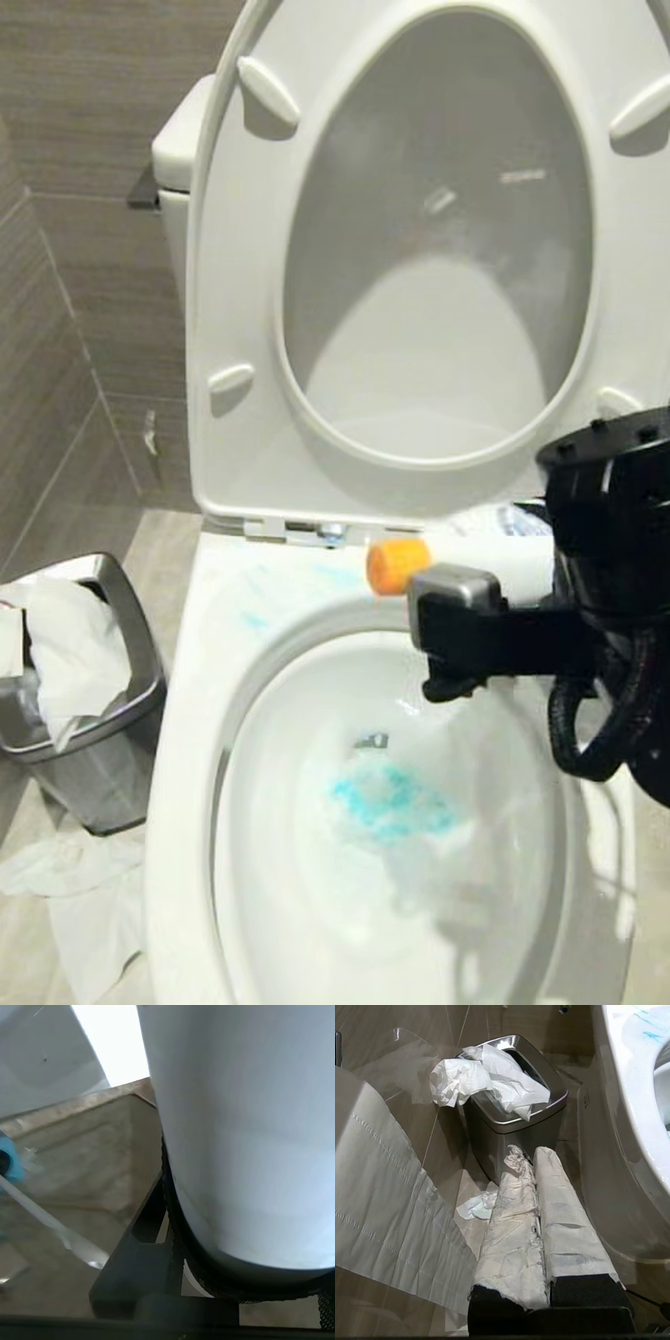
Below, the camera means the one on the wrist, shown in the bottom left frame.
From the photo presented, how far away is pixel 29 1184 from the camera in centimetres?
59.3

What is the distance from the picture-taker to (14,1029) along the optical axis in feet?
0.74

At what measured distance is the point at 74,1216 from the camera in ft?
1.85

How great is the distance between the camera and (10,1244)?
491mm

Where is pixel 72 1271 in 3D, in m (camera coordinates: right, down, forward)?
(-0.138, 0.147, 0.473)

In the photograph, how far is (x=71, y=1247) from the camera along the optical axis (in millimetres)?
487

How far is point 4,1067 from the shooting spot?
9.28 inches

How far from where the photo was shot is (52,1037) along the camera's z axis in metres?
0.24

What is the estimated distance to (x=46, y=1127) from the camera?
662mm

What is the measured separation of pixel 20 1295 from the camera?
458 mm
